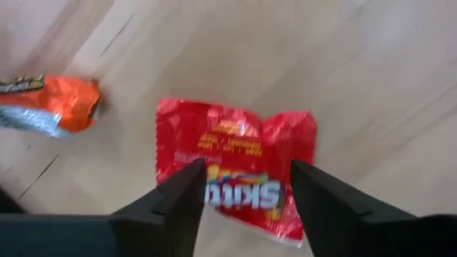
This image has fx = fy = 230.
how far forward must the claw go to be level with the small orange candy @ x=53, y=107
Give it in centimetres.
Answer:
2.2 cm
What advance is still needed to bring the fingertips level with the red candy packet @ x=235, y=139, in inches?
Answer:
0.3 in
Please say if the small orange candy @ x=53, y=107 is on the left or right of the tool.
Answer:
left
